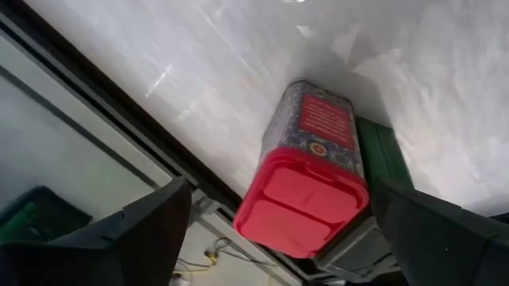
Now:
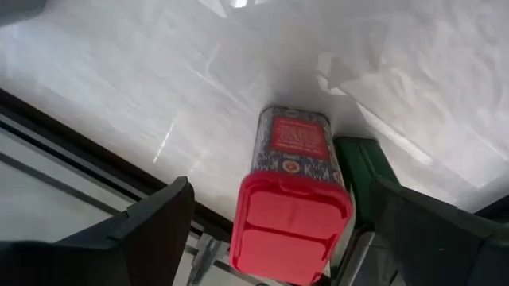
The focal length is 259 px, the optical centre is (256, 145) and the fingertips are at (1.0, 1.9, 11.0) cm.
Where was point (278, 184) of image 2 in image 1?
[305, 165]
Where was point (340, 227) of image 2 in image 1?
[351, 216]
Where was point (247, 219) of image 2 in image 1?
[264, 191]
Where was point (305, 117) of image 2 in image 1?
[333, 101]
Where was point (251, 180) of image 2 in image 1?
[279, 155]
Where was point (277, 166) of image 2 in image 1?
[306, 146]
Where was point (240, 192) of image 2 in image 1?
[263, 164]
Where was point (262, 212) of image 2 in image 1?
[280, 187]
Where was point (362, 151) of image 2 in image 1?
[380, 140]
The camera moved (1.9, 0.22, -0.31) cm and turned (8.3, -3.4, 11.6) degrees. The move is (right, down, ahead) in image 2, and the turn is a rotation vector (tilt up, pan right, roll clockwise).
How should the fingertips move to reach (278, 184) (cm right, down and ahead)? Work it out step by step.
In image 1: (305, 165)
Lens distortion: small
With the camera's turn undone = (305, 165) rotated by (-8.3, 3.4, -11.6) degrees = (329, 191)
Disparity in x = 329 - 278 = 51 px
Pixels from centre = 329 - 256 = 73 px
Depth = (focal length × move right - pixels from centre × move ahead) / disparity = (259 × 1.9 - 73 × (-0.31)) / 51 = (492.1 - (-22.63)) / 51 = 514.73 / 51 = 10.1 cm
Right of the camera = (x - centre x) × depth / focal length = (278 - 256) × 10.1 / 259 = 0.9 cm
Down from the camera = (y - centre y) × depth / focal length = (184 - 145) × 10.1 / 259 = 1.5 cm
From the fingertips = (right, down, depth) - fingertips = (0.9, 1.5, 10.1) - (1.0, 1.9, 11.0) = (-0.1, -0.4, -0.9) cm
Between the fingers? yes
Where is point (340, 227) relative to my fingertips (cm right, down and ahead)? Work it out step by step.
In image 1: (351, 216)
Lens distortion: small
With the camera's turn undone = (351, 216) rotated by (-8.3, 3.4, -11.6) degrees = (391, 236)
Disparity in x = 391 - 340 = 51 px
Pixels from centre = 391 - 256 = 135 px
Depth = (focal length × move right - pixels from centre × move ahead) / disparity = (259 × 1.9 - 135 × (-0.31)) / 51 = (492.1 - (-41.85)) / 51 = 533.95 / 51 = 10.5 cm
Right of the camera = (x - centre x) × depth / focal length = (340 - 256) × 10.5 / 259 = 3.4 cm
Down from the camera = (y - centre y) × depth / focal length = (227 - 145) × 10.5 / 259 = 3.3 cm
From the fingertips = (right, down, depth) - fingertips = (3.4, 3.3, 10.5) - (1.0, 1.9, 11.0) = (2.4, 1.4, -0.5) cm
Between the fingers? maybe
